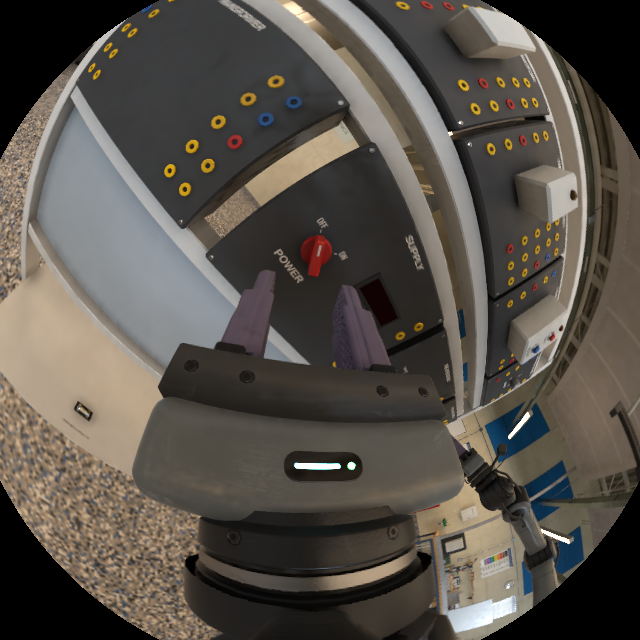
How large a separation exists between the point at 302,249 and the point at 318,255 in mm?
27

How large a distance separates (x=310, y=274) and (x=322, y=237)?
0.038 metres

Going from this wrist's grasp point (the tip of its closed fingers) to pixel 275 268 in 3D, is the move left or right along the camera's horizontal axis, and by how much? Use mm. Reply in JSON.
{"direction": "left", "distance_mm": 38}

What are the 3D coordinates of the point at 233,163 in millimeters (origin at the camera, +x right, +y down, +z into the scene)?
(-81, -147, 154)

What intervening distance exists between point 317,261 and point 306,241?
2.7 centimetres

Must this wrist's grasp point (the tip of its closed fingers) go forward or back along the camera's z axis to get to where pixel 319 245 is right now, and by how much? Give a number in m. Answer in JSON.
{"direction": "forward", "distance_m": 0.033}

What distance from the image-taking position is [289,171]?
3.799m

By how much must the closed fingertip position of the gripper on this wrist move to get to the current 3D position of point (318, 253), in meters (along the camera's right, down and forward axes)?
(0.009, -0.042, 0.037)

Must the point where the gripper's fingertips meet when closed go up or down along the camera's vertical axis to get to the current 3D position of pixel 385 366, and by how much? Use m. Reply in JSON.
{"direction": "down", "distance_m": 0.038}

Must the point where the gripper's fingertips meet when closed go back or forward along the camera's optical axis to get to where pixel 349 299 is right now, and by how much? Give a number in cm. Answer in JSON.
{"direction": "back", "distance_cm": 1.9}

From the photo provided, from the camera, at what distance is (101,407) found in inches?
12.69

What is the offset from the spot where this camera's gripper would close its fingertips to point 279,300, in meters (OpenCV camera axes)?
(-0.038, -0.005, 0.103)

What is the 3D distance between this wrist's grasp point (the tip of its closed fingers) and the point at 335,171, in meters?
0.123

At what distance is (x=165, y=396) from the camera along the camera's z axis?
4.9 cm

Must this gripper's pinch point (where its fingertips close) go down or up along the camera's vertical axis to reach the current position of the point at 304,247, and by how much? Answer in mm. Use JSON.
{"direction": "up", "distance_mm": 55}

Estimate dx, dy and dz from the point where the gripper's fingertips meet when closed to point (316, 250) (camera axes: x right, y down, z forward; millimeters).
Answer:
(7, -45, 36)

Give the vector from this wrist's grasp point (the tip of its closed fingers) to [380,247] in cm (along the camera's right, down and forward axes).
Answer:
(7.5, -6.0, 6.4)

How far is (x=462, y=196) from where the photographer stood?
0.186 metres

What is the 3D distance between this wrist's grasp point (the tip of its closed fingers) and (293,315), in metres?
0.120

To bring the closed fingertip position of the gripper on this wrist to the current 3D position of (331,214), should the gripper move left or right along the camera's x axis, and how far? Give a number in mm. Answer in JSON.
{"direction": "right", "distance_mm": 22}
